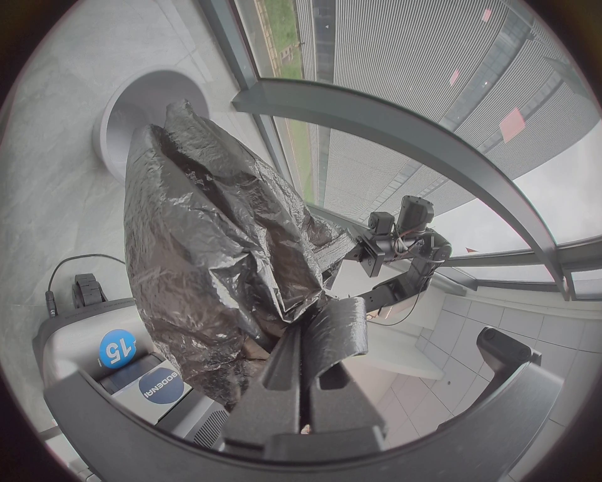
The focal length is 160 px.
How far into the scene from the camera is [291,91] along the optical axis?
0.47 meters

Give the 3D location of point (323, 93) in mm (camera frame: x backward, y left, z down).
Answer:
(-459, -82, -539)

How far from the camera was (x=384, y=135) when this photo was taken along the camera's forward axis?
0.43 meters

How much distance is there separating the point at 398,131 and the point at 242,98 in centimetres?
59.6

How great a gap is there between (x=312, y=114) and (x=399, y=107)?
0.32m

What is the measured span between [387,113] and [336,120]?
185 mm

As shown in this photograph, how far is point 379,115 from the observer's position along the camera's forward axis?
427mm

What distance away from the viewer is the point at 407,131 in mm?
411

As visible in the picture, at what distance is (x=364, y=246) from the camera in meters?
0.27

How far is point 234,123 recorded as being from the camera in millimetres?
588

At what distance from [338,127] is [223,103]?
0.45 m

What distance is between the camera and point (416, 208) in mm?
255

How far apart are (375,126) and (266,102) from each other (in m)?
0.40

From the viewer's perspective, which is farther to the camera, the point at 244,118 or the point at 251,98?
the point at 244,118

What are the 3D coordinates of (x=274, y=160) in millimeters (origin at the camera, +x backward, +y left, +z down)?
(-1038, 180, -558)

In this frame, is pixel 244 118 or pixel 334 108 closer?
pixel 334 108

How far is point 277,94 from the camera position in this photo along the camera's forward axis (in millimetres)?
477

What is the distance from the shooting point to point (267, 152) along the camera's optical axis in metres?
0.94

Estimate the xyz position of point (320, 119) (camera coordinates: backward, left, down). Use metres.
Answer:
(-0.475, -0.068, -0.422)

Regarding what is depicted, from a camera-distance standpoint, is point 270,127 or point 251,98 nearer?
point 251,98

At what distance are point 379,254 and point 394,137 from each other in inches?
16.87
